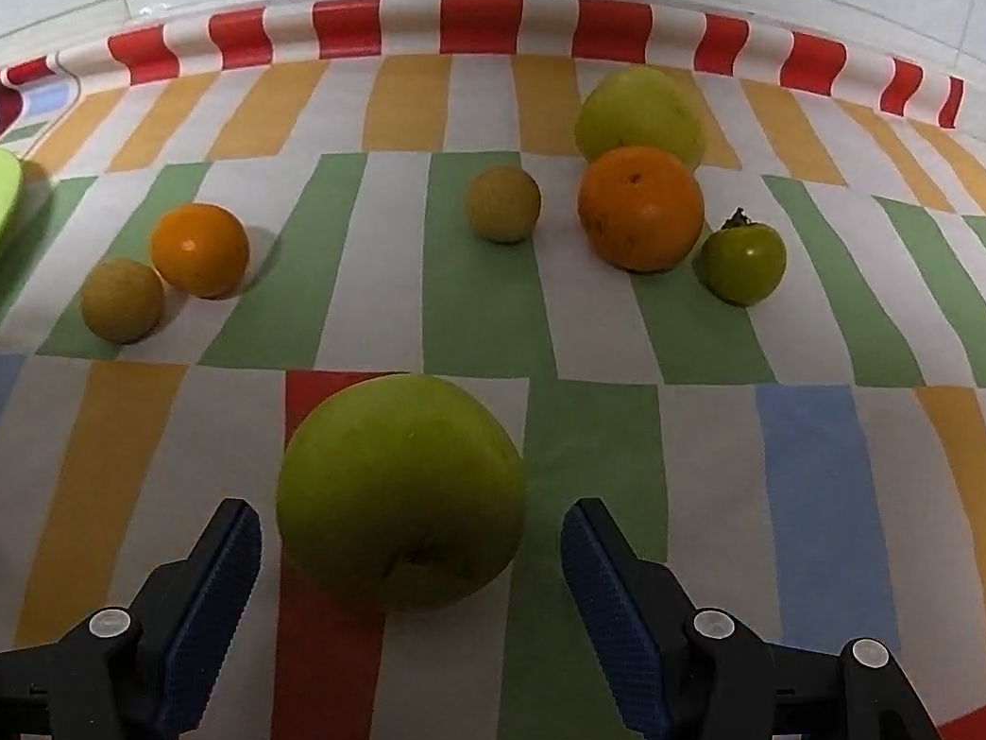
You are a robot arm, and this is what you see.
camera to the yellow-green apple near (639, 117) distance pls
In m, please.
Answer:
0.181 m, roughly.
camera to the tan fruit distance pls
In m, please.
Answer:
0.167 m, roughly.
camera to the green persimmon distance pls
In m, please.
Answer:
0.157 m, roughly.
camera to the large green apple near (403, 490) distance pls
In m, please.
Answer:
0.095 m, roughly.
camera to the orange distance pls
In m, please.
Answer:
0.173 m, roughly.
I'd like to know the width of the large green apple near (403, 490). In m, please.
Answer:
Maybe 0.046 m.
